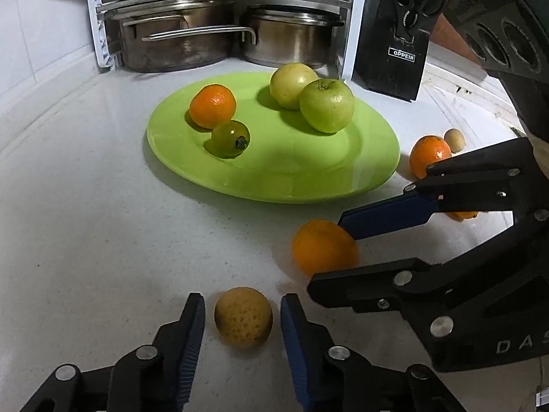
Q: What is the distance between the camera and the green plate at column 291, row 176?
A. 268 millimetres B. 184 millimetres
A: B.
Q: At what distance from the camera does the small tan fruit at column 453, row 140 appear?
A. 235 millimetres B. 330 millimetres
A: A.
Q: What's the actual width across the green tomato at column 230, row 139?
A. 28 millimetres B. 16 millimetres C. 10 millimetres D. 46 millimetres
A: A.
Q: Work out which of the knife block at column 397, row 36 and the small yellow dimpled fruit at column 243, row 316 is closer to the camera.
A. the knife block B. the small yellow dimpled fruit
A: B.
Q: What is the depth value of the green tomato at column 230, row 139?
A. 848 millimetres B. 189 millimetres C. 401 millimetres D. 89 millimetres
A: B.
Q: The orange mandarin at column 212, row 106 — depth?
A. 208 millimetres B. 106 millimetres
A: A.
